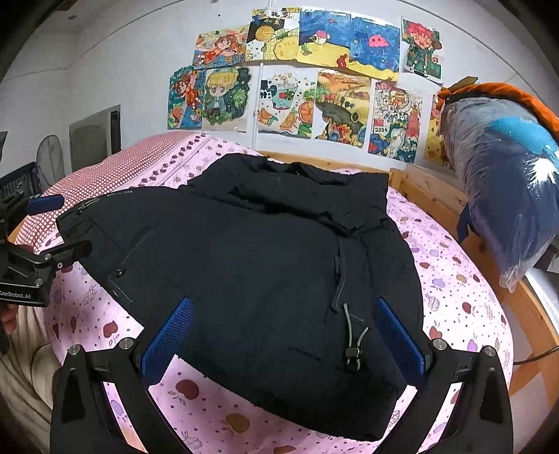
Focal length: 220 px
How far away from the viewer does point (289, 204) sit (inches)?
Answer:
about 14.2 inches
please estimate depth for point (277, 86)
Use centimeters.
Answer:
about 83.9 centimeters
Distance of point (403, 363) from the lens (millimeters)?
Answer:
about 68 millimeters
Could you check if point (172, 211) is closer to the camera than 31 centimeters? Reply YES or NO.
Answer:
YES
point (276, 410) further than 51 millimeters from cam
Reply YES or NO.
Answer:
YES
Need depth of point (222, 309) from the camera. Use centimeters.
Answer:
about 16.5 centimeters
